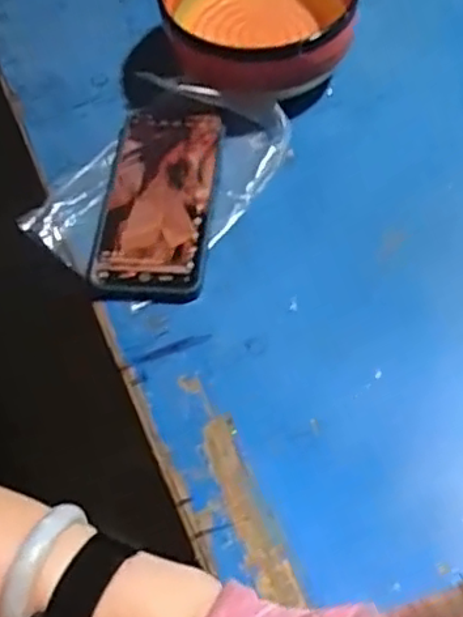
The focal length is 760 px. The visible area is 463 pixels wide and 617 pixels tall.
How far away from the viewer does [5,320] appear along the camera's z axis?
1454 millimetres

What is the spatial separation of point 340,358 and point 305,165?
16.5 cm

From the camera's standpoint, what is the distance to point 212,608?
0.345m

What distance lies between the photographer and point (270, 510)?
1.416ft

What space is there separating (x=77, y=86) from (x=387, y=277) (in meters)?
0.312

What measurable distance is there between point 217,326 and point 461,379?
0.160 meters

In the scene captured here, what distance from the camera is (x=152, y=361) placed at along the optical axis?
0.498 meters

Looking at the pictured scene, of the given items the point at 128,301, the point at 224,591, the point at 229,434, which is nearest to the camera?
the point at 224,591

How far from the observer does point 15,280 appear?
56.68 inches

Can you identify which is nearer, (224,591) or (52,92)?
(224,591)

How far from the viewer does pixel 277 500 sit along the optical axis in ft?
1.429

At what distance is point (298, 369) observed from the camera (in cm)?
48.5

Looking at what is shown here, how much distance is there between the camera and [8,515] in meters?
0.380

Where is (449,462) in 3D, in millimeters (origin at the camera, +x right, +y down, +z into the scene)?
(129, 91, 441)

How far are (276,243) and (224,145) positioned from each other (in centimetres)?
9.8

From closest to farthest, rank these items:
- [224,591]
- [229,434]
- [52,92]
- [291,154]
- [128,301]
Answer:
[224,591] < [229,434] < [128,301] < [291,154] < [52,92]

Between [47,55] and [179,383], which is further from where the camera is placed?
[47,55]

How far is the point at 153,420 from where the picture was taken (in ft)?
1.575

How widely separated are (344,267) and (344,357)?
2.72 inches

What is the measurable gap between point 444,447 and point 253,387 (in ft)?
0.404

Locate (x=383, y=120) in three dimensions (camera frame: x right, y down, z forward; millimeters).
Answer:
(118, -144, 589)

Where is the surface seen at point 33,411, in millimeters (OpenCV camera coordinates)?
(-382, 201, 1495)

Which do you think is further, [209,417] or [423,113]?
[423,113]
